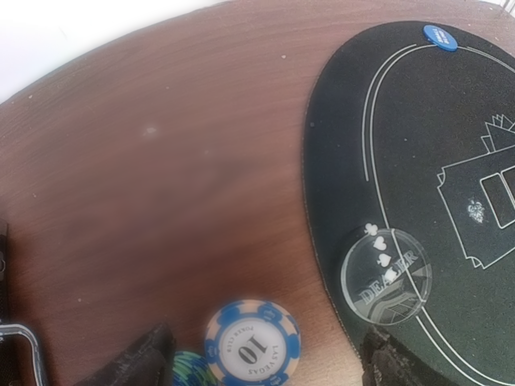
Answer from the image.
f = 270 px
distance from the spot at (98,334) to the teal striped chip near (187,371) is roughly 8.0 cm
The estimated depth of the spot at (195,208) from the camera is 17.7 cm.
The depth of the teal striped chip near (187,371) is 11.5 cm.
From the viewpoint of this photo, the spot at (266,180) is 18.4 cm away.
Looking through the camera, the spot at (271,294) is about 15.7 cm away.
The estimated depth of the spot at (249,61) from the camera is 22.8 cm.
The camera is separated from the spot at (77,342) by 14.3 cm.
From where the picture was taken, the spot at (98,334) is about 14.6 cm away.
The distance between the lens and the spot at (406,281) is 15.0 cm.
